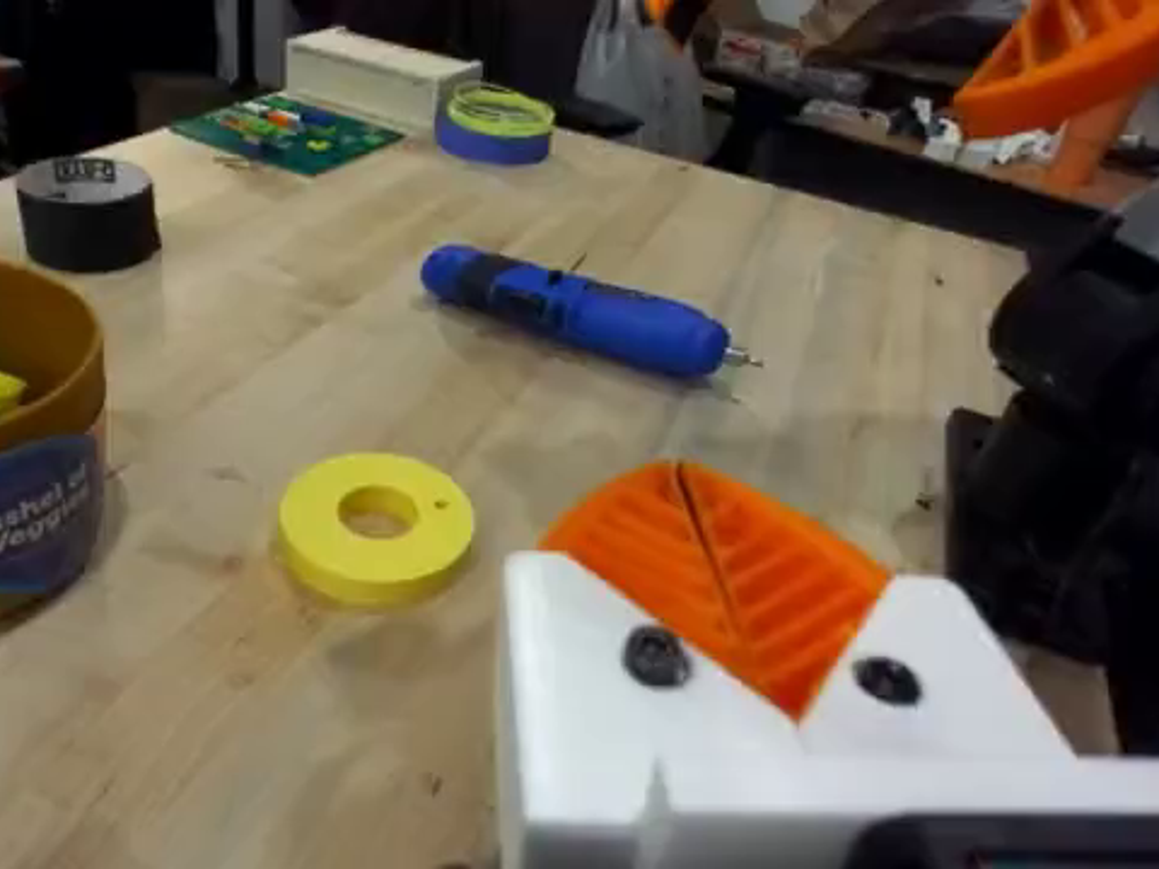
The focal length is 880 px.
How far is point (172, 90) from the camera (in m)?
2.452
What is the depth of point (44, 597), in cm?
35.6
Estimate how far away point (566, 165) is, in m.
0.886
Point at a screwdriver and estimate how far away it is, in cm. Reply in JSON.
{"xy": [580, 310], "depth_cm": 55.7}
